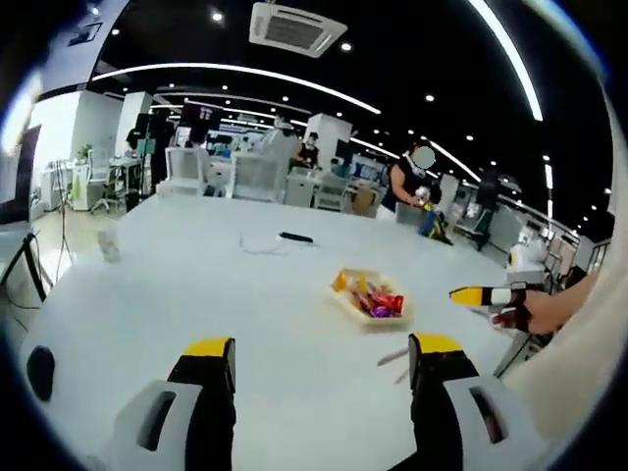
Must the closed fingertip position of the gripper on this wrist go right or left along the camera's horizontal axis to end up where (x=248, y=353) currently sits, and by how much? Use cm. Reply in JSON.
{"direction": "left", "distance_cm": 10.3}

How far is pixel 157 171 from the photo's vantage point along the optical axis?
9.304ft

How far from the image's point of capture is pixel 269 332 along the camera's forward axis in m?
0.323

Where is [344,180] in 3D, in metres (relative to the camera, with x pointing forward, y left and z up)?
(3.265, -0.419, 0.990)

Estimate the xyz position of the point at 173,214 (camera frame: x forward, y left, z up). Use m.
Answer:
(0.659, 0.563, 0.104)

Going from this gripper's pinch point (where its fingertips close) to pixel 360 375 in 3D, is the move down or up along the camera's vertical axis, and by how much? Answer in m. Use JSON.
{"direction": "down", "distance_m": 0.160}

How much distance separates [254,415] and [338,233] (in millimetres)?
808

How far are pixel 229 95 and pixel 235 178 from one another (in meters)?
4.433

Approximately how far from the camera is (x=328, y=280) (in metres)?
0.530

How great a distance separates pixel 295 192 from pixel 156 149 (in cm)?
276.8

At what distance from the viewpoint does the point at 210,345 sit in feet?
0.281

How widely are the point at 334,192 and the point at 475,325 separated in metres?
2.976

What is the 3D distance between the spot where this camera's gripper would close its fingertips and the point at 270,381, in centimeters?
19.1

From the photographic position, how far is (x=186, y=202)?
823 millimetres

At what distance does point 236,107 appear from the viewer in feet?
16.000

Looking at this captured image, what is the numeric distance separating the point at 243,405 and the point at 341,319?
0.259m

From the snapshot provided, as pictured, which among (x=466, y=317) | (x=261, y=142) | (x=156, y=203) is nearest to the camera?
(x=466, y=317)

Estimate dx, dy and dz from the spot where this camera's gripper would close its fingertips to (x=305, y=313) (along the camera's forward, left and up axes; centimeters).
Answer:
(26.8, 2.4, -9.1)

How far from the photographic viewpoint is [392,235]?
1139 millimetres

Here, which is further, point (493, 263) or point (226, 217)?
point (493, 263)

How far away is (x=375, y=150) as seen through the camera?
5.281 meters

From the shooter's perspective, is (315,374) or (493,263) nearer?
(315,374)

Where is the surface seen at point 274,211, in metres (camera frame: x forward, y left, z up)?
(1.007, 0.221, 0.147)

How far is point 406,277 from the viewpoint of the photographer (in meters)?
0.660

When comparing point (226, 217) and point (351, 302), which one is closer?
point (351, 302)

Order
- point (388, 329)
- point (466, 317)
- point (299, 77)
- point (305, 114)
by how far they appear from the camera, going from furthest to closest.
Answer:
point (305, 114) → point (299, 77) → point (466, 317) → point (388, 329)

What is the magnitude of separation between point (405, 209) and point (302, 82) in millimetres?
3272
